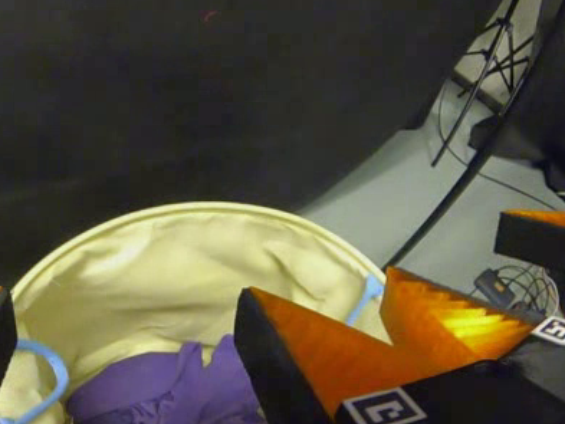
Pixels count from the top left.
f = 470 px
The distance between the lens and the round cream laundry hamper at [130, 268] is 44.1 centimeters.
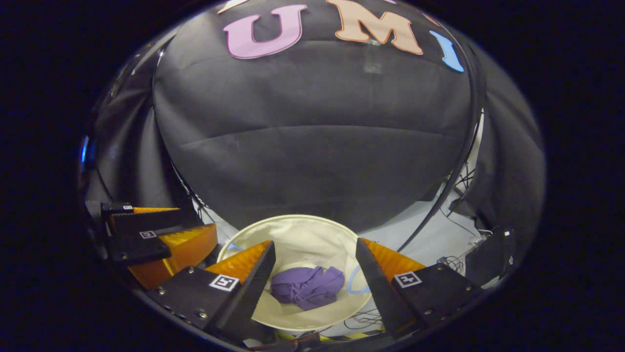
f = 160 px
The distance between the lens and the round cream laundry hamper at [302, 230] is 42.9 centimeters.
